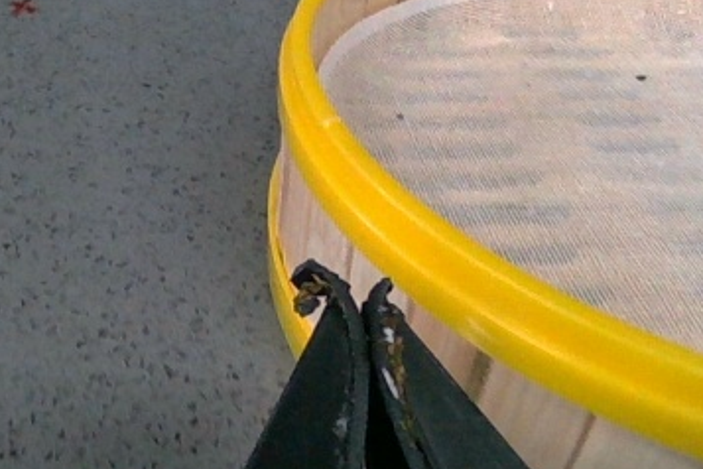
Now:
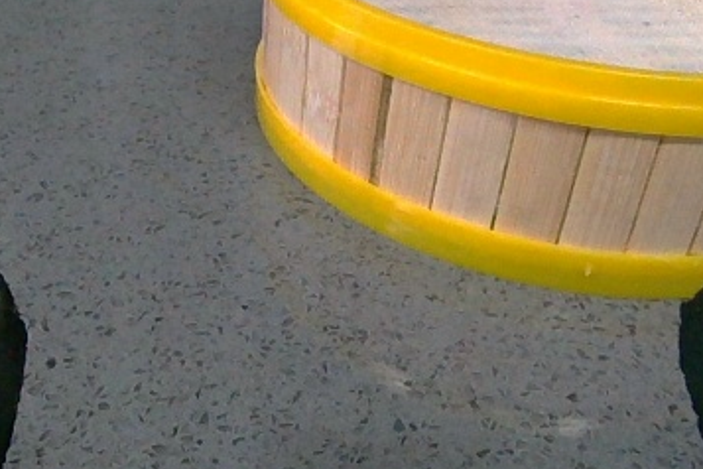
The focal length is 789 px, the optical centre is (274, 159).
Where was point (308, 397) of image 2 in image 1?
out of view
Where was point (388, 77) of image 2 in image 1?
[487, 356]
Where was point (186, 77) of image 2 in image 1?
[171, 204]
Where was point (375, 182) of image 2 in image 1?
out of view
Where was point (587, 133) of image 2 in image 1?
out of view
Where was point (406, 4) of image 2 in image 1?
[475, 111]
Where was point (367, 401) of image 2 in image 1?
out of view
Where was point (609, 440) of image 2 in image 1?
out of view
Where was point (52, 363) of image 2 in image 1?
out of view
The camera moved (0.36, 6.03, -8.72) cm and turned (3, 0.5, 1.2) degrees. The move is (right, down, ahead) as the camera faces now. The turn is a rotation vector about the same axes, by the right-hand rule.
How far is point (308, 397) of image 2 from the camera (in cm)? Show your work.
Match in image 1: out of view, so can't triangulate
Depth: about 18.4 cm
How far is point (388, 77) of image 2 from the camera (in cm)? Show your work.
Match in image 1: (487, 356)
Lens distortion: small
With the camera's turn undone = (487, 356) rotated by (-3, -0.5, -1.2) degrees = (487, 395)
Disparity in y = 395 - 77 = 318 px
Pixels from centre = 395 - 159 = 236 px
Depth = (focal length * move down - pixels from centre * move ahead) / disparity = (789 * 6.03 - 236 * (-8.72)) / 318 = (4757.67 - (-2057.92)) / 318 = 6815.59 / 318 = 21.4 cm
